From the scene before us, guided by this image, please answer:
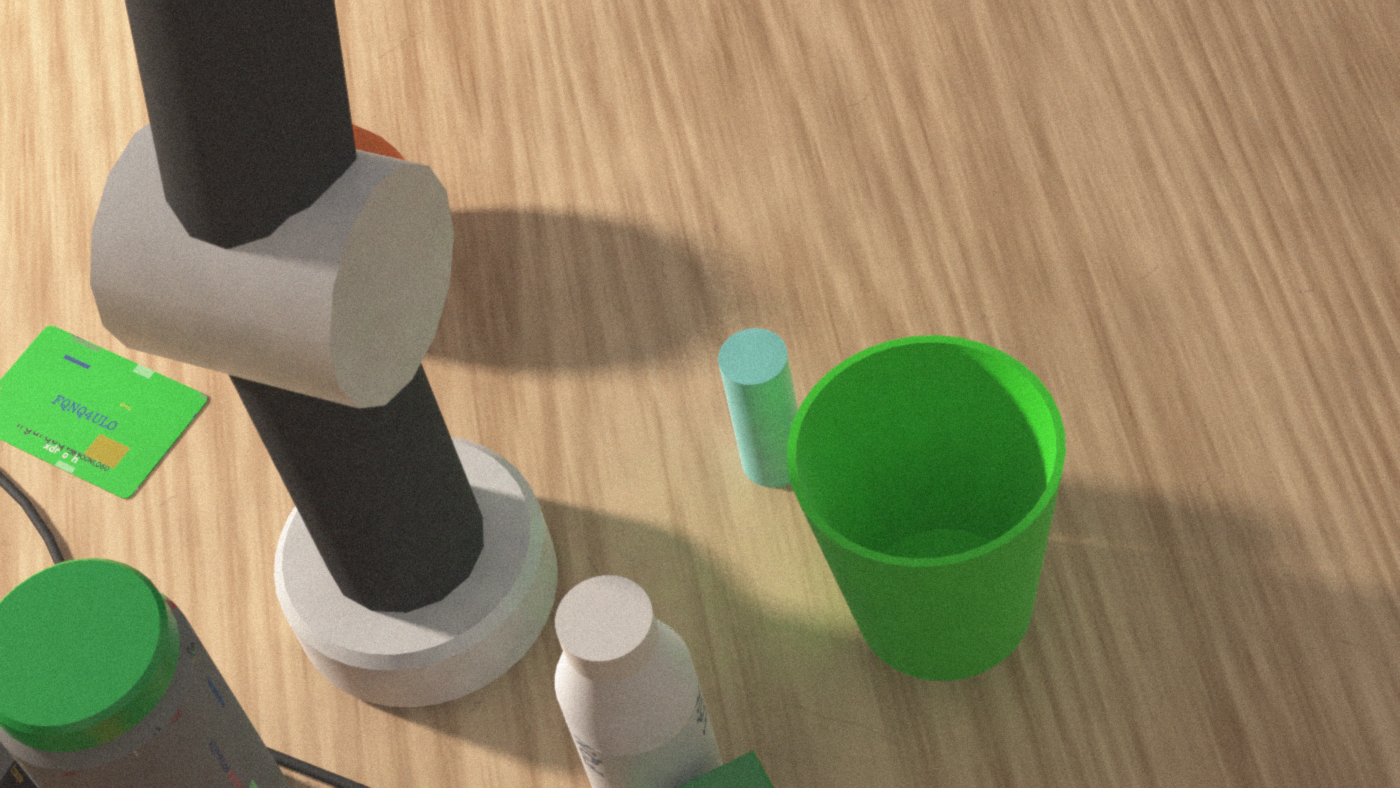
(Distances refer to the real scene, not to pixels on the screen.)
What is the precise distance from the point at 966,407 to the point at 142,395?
34.3 centimetres

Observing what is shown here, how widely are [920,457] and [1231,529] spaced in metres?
0.116

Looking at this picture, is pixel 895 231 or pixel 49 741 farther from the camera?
pixel 895 231

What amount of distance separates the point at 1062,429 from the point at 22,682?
331mm

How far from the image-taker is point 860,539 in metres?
0.857

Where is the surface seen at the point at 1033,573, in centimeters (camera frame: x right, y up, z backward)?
(11.0, -5.9, -80.5)

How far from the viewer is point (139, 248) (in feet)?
2.325

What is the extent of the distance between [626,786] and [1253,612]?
0.229 metres

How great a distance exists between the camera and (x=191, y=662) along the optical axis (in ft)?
2.448

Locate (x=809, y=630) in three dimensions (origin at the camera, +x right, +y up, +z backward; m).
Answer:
(0.039, -0.084, -0.864)

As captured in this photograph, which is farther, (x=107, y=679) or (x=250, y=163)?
(x=107, y=679)

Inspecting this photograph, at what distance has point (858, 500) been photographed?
2.778 ft

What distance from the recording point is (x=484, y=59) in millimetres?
1050

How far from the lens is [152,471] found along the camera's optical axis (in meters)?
0.947

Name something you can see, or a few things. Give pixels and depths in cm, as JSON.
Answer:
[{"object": "bottle", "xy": [630, 690], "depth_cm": 74.6}, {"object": "cup", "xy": [931, 490], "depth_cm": 86.1}]

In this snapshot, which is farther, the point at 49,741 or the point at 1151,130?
the point at 1151,130

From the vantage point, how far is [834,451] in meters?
0.822

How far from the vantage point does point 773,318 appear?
0.947 m
